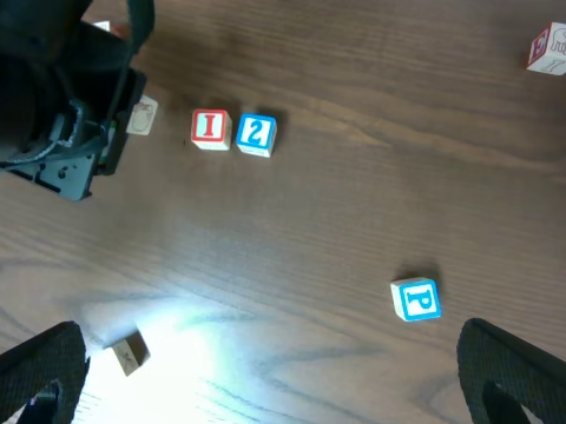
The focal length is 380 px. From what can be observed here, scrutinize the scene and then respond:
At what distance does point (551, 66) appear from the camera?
0.343 metres

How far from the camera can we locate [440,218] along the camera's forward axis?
350 millimetres

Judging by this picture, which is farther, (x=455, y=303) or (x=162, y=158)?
(x=162, y=158)

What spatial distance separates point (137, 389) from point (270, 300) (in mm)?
151

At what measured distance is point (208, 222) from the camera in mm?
361

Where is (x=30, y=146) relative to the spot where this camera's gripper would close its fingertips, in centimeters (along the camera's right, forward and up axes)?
(-11.2, 7.5, 6.4)

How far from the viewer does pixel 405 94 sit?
0.362 m

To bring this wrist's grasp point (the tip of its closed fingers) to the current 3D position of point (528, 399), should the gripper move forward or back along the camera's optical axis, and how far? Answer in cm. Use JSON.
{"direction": "back", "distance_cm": 2.4}

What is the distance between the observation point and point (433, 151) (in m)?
0.356

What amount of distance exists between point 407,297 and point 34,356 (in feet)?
0.944

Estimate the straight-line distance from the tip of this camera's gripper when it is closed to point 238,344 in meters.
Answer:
0.272

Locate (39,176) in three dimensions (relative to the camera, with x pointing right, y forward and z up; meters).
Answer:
(-0.147, 0.223, 0.022)

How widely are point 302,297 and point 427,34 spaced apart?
0.274 metres

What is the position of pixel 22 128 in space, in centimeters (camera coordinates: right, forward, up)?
(-11.1, 15.6, 3.5)

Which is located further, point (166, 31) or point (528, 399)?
point (166, 31)

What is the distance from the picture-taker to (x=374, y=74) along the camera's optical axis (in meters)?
0.365

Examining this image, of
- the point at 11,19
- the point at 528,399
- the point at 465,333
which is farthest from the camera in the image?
the point at 11,19

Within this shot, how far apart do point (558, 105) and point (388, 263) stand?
210 mm

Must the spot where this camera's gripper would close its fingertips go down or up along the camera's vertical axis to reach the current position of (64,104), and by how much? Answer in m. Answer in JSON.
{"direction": "up", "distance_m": 0.087}

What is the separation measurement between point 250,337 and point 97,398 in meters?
0.159

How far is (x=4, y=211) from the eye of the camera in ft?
1.228

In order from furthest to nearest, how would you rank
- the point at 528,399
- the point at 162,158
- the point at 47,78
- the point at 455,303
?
1. the point at 162,158
2. the point at 455,303
3. the point at 47,78
4. the point at 528,399

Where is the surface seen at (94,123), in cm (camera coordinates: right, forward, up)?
(-10.4, 20.7, 4.9)

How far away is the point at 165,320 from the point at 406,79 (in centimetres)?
32.1

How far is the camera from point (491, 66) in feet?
1.181

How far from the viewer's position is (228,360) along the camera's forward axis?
1.145 feet

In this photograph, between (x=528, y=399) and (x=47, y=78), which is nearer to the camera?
(x=528, y=399)
